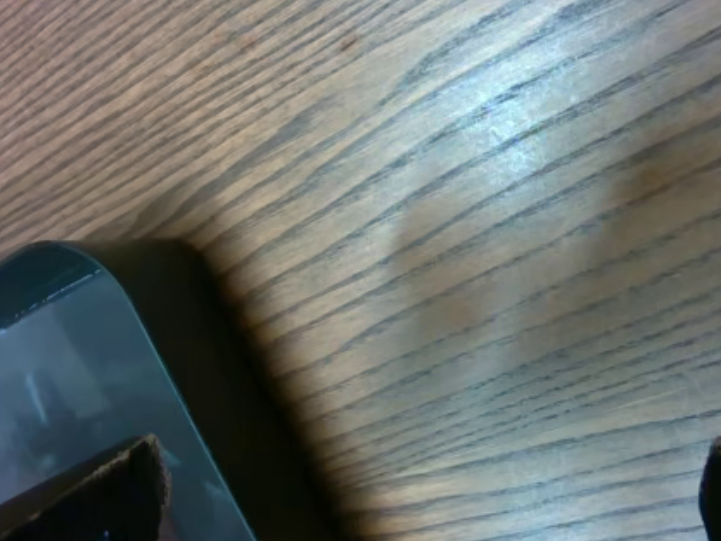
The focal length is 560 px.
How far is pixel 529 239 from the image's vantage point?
15.4 cm

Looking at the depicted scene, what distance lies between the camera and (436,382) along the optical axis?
0.176 metres

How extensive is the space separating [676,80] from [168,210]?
0.160 m

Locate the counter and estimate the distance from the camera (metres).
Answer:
[574,211], 0.148 metres

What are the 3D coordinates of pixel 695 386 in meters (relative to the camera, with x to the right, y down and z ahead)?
(0.094, 0.033, 0.146)

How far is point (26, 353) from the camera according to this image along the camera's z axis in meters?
0.235

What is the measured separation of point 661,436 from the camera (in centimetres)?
15.3

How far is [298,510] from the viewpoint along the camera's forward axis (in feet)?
0.599

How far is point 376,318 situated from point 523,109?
0.077 m

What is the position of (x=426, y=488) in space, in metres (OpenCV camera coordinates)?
(0.022, 0.073, 0.187)

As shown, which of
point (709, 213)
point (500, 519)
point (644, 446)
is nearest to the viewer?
point (709, 213)

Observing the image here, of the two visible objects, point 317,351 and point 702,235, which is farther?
point 317,351

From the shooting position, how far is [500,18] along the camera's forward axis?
0.471 ft

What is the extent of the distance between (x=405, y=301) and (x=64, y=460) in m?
0.163

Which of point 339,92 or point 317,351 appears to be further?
point 317,351

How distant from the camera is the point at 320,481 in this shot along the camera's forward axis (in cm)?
20.1

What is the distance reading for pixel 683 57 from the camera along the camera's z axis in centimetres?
12.9

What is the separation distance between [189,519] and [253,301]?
9.5cm
